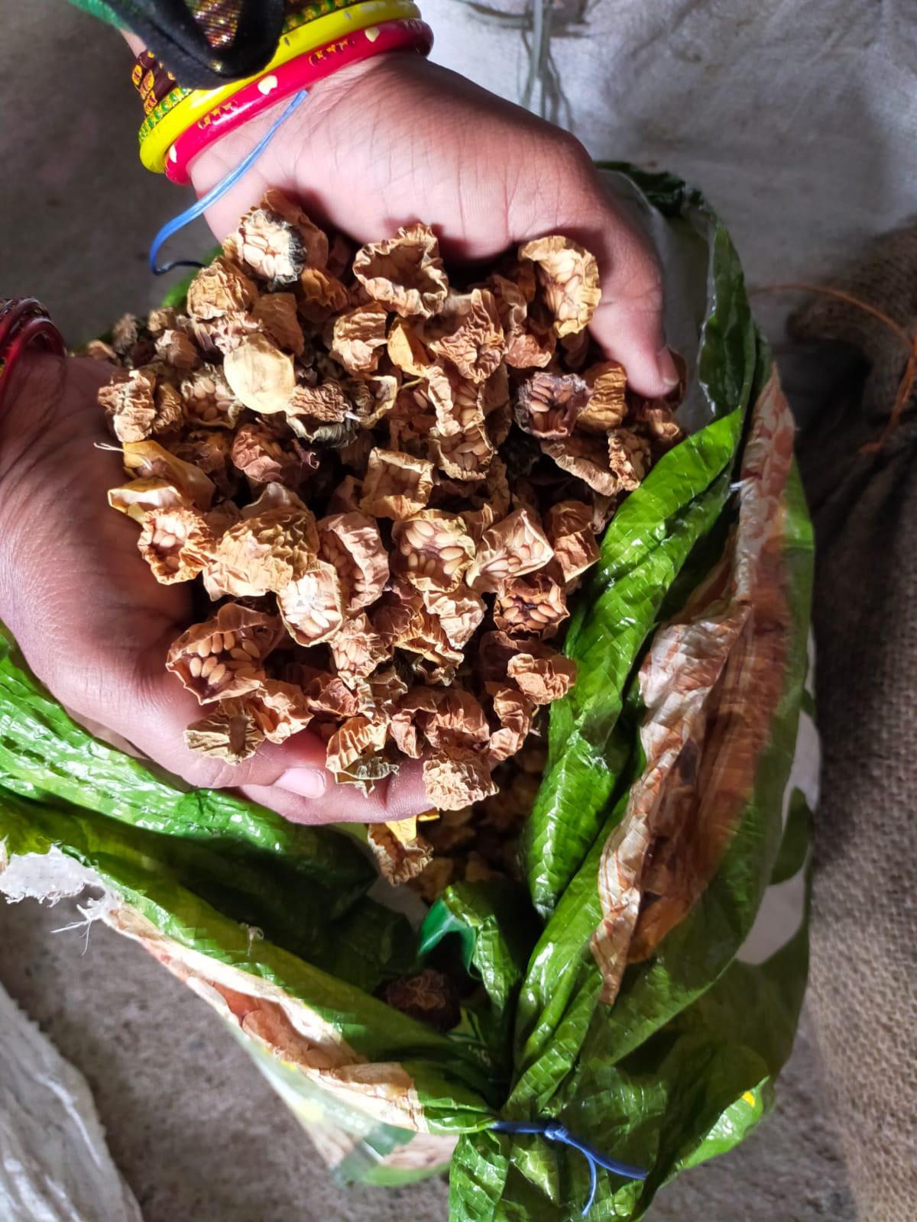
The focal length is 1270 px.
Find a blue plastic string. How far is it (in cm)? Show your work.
Position in the image: (215, 195)
Edge pixels: (150, 268), (306, 89)
Apparent size = sqrt((306 - 150)^2 + (268 - 89)^2) = 237 px
Real size: about 6.1 cm
Depth = focal length * real size / apparent size = 1270 * 6.1 / 237 = 32.7 cm
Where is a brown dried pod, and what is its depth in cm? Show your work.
Position in the image: (263, 550)
Edge pixels: (209, 594), (309, 512)
Apparent size = sqrt((309 - 209)^2 + (594 - 512)^2) = 129 px
Real size: about 2.8 cm
Depth = focal length * real size / apparent size = 1270 * 2.8 / 129 = 27.6 cm
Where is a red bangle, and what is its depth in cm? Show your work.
Position in the image: (293, 82)
Edge pixels: (165, 158), (422, 21)
Apparent size = sqrt((422 - 165)^2 + (158 - 21)^2) = 291 px
Real size: about 7.0 cm
Depth = focal length * real size / apparent size = 1270 * 7.0 / 291 = 30.5 cm
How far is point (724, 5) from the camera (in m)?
0.40
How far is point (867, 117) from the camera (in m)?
0.41
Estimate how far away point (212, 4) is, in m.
0.25
